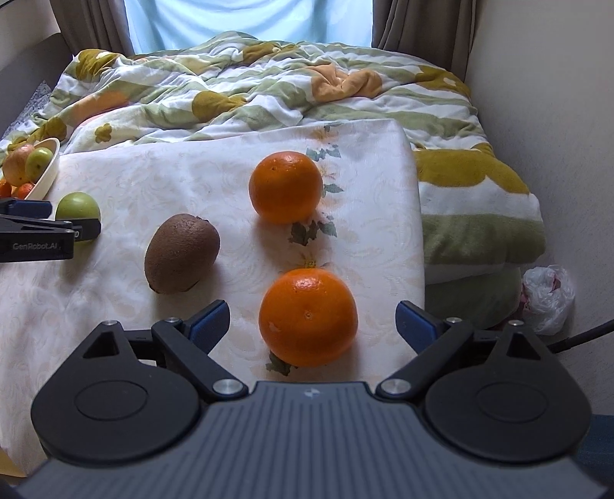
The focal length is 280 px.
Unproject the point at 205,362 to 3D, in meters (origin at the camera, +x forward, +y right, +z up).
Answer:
(0.064, -0.026, -0.032)

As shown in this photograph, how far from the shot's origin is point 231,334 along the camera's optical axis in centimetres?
17.7

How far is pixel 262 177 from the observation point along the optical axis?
205 mm

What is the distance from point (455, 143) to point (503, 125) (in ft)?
1.15

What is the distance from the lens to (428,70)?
2.621 ft

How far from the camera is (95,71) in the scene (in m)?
0.72

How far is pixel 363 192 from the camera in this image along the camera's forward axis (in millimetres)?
242

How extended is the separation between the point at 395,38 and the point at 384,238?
1.20 metres

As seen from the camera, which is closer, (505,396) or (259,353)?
(505,396)

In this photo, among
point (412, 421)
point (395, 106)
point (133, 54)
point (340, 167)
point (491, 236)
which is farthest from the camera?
point (133, 54)

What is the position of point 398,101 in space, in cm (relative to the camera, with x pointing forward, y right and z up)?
(67.3, 23.4, 35.5)

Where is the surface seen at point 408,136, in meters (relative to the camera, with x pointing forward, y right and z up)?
(0.590, 0.221, 0.223)

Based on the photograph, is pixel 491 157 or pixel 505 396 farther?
pixel 491 157

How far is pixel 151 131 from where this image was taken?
0.64 metres

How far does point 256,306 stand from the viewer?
18.8 cm

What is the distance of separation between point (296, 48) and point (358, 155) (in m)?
0.85

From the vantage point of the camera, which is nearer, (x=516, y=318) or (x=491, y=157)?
(x=491, y=157)

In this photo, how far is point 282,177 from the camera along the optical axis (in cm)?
19.9

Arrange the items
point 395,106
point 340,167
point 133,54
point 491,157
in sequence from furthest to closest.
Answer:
point 133,54 → point 395,106 → point 491,157 → point 340,167

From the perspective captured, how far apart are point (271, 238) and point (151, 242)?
9.2 cm

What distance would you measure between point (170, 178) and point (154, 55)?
4.136ft

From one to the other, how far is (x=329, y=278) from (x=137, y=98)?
0.94 meters

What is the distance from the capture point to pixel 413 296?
0.579ft
